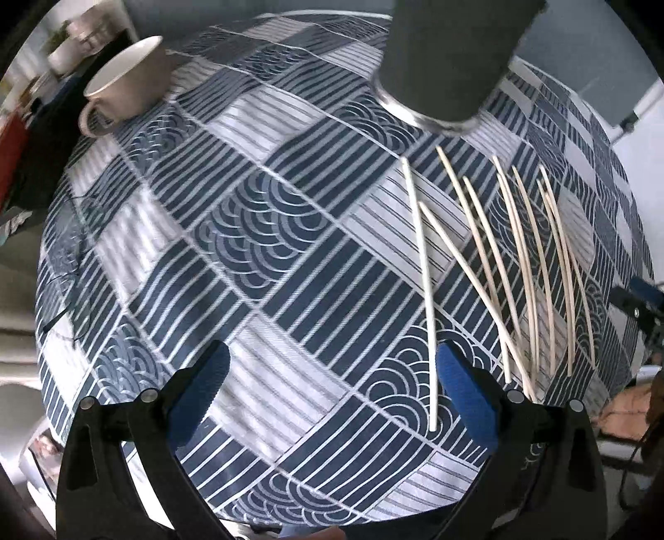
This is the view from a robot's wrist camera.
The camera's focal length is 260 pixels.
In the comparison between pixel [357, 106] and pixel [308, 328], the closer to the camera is pixel [308, 328].
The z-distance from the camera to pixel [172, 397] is 0.06 metres.
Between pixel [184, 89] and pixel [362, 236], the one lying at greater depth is pixel [184, 89].
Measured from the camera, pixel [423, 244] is 0.16 metres away.
